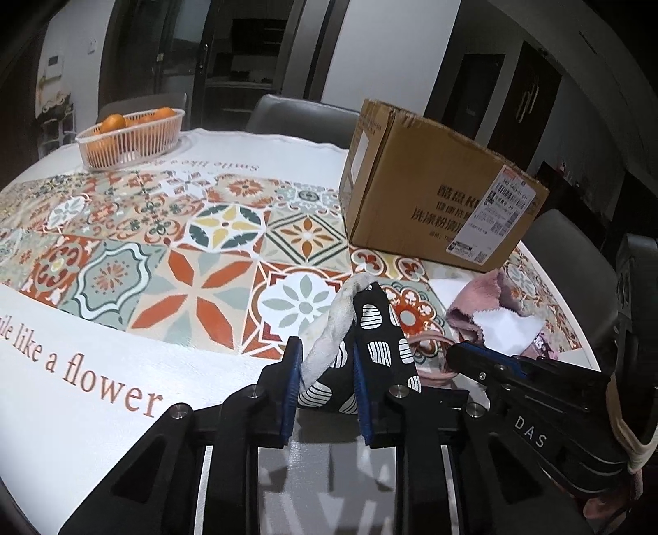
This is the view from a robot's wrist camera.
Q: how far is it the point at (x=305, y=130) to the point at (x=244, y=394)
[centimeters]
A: 67.0
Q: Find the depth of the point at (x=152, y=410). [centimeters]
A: 11.0
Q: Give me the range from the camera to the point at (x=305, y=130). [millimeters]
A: 585
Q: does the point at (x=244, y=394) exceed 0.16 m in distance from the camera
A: no
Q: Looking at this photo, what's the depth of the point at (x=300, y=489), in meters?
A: 0.103
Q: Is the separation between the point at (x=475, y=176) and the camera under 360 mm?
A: yes
